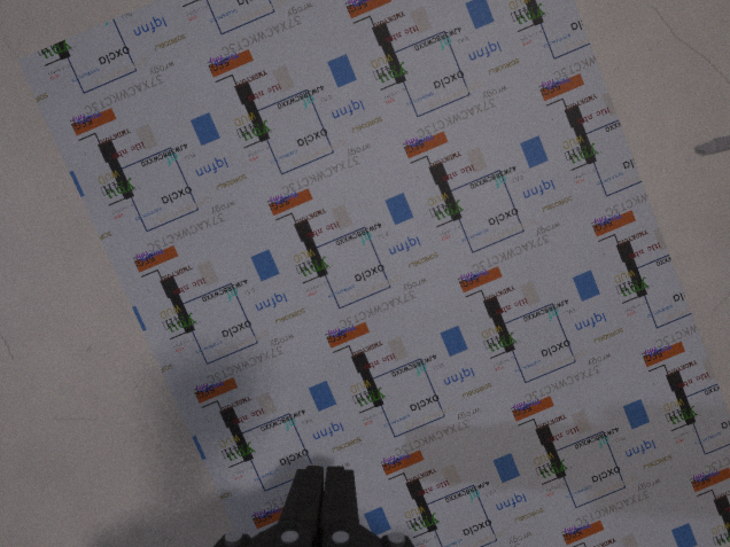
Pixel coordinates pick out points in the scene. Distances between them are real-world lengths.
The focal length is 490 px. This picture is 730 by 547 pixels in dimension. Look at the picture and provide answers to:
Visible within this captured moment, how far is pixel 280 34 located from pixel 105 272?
0.118 meters

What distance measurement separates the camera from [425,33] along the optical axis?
0.625 ft

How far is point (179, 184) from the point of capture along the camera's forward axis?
195 millimetres

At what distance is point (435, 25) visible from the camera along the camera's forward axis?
7.49 inches

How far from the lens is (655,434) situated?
0.679 feet

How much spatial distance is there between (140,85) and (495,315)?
0.169 m

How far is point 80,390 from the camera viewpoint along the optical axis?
203 mm

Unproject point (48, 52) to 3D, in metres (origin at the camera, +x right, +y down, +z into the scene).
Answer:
(-0.123, -0.086, 0.190)

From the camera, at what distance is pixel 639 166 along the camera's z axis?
197 millimetres

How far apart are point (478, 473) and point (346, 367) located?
0.235 ft

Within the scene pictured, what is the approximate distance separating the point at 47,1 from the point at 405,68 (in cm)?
14.1

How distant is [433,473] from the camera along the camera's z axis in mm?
208

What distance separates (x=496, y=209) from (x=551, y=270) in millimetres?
34

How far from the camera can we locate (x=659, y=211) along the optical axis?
19.8 centimetres

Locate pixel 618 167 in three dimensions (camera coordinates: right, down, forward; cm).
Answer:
(10.2, -4.3, 19.6)

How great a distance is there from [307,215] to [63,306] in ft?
0.345

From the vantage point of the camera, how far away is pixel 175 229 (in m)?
0.197

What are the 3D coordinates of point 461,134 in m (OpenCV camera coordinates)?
(0.039, -0.056, 0.194)
